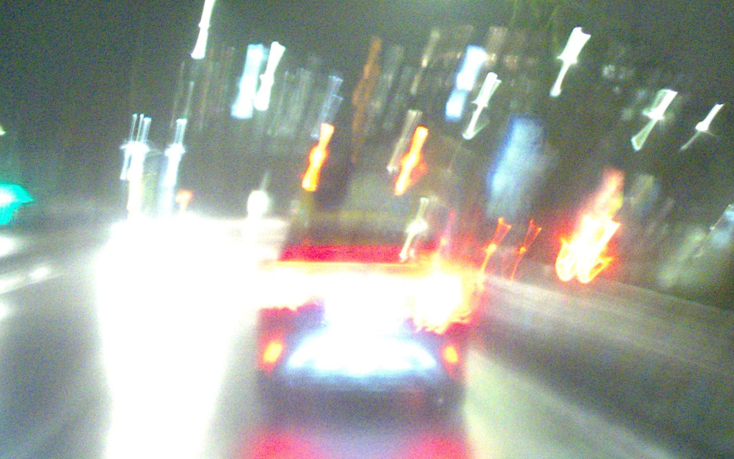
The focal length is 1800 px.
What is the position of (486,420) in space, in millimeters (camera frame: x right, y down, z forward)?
(891, 1416, 13443)

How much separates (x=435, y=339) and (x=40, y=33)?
27341 mm

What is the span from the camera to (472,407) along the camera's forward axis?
13566 millimetres

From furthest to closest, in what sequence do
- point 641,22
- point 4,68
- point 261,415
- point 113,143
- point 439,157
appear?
1. point 113,143
2. point 4,68
3. point 439,157
4. point 641,22
5. point 261,415

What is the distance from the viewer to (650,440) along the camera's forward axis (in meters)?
12.7

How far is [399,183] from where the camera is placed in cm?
3553

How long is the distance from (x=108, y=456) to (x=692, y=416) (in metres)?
4.88

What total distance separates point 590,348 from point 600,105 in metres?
16.4

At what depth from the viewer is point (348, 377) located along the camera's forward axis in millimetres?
13519

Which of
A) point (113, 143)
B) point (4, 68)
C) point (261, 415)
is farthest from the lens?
point (113, 143)

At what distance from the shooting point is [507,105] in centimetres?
3790

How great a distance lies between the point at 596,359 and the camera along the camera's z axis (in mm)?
20519

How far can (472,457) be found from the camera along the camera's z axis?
1352cm

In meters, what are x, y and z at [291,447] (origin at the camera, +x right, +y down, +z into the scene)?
(-0.56, 1.61, 13.41)

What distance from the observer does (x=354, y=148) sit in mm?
35545

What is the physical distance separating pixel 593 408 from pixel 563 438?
1488 mm

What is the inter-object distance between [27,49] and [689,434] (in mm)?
28608

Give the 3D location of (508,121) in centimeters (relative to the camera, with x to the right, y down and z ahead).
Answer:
(270, -204, 3438)

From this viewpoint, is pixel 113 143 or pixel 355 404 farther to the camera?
pixel 113 143

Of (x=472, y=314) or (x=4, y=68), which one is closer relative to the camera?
(x=472, y=314)

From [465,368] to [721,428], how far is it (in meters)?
1.98

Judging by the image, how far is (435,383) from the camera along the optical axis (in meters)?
13.5

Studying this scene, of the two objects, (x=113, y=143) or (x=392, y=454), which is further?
(x=113, y=143)
